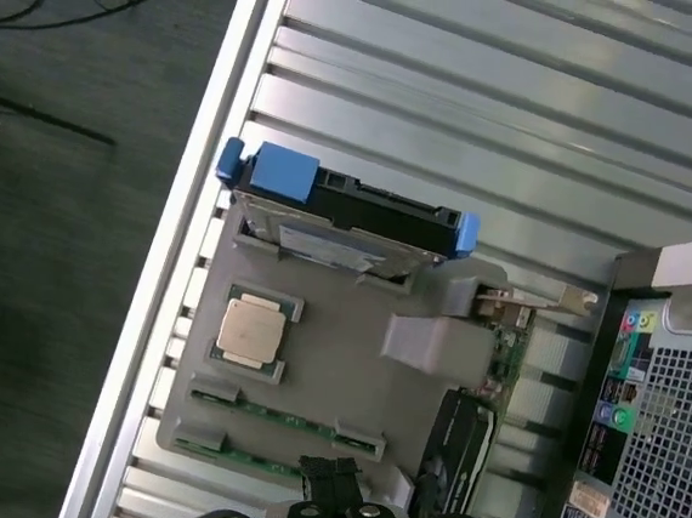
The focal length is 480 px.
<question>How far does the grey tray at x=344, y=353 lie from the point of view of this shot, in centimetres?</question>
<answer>Approximately 35.7 centimetres</answer>
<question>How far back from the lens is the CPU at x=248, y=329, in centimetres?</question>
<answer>Approximately 34.3 centimetres</answer>
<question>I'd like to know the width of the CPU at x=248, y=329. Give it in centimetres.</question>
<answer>Approximately 4.4 centimetres</answer>
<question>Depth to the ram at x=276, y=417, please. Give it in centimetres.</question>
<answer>Approximately 34.0 centimetres</answer>
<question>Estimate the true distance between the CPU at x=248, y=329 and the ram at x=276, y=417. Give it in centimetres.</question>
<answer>Approximately 6.6 centimetres</answer>
